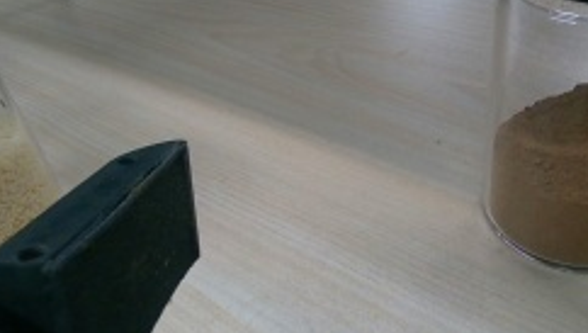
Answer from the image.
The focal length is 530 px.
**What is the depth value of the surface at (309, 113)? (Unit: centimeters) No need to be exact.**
25 centimeters

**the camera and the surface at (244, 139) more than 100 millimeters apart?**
Yes

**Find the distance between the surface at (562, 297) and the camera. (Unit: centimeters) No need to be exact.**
15 centimeters

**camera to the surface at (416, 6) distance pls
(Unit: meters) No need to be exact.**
0.33 meters

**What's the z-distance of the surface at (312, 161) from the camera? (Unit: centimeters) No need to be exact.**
22 centimeters

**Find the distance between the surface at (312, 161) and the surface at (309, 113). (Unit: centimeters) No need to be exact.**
4 centimeters

